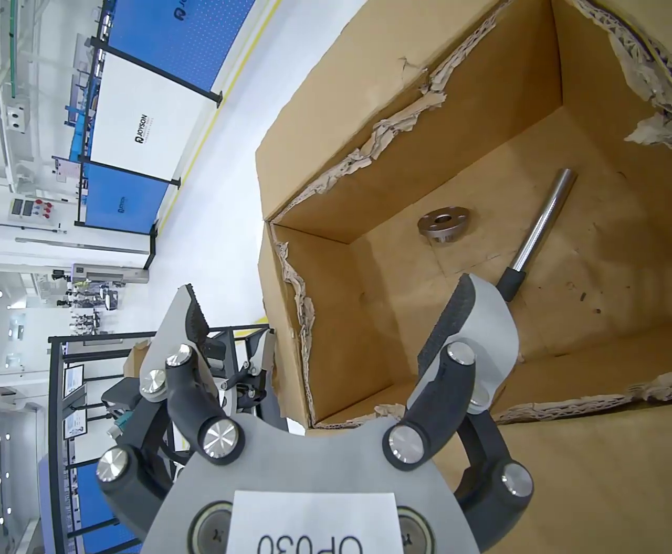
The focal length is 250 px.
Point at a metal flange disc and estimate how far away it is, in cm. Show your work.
Location: (443, 225)
Edge pixels: (418, 228), (469, 222)
Apparent size = √((469 - 418)² + (228 - 222)²) = 51 px
True size ≈ 5.8 cm
Distance = focal length × true size / apparent size = 250 × 5.8 / 51 = 28.4 cm
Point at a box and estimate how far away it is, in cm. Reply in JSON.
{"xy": [462, 121], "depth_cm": 22.8}
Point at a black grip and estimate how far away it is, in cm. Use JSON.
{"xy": [512, 283], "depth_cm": 24.4}
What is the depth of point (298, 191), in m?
0.273
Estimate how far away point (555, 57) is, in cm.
17.3
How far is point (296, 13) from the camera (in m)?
1.770
